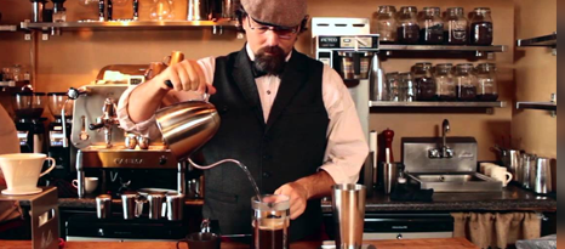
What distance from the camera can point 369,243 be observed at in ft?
5.79

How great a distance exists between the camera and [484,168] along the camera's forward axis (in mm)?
4106

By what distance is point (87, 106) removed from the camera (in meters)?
3.63

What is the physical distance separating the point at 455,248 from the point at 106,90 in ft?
8.51

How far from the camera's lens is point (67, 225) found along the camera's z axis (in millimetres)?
3274

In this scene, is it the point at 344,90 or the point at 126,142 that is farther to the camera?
the point at 126,142

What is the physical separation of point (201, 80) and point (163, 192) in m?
2.04

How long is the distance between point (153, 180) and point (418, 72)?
6.53 ft

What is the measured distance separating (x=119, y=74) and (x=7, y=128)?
5.22 ft

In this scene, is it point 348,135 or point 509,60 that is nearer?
point 348,135

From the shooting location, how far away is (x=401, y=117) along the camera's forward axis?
4302mm

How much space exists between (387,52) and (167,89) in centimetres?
266

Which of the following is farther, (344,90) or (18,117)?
(18,117)

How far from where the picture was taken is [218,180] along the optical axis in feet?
7.08

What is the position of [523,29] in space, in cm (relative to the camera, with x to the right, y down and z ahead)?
(177, -70, 424)

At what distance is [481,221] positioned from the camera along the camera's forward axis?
3.44 meters

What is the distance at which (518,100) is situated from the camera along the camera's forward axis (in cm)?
428

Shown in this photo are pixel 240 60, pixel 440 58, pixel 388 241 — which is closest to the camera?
pixel 388 241

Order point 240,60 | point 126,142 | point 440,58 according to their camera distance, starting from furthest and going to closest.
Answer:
1. point 440,58
2. point 126,142
3. point 240,60

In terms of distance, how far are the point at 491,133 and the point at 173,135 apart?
344 cm

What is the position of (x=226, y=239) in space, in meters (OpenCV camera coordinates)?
(-0.19, 0.38, 1.84)

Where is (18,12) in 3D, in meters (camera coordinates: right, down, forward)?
(-2.02, -0.85, 4.12)

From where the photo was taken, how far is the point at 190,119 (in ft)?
5.05
